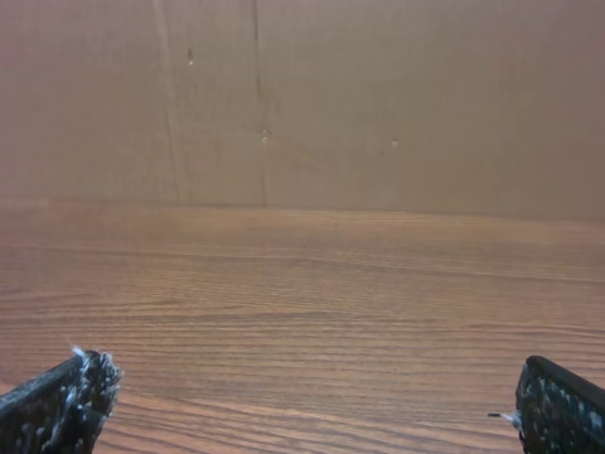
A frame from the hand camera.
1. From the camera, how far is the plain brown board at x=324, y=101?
Depth: 0.581 m.
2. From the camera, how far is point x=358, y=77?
Depth: 0.559 m.
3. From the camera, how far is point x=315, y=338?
Depth: 0.375 m.
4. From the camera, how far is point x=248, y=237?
Depth: 0.564 m.
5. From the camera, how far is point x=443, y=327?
Depth: 0.381 m.
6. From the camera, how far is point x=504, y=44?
Depth: 0.511 m.
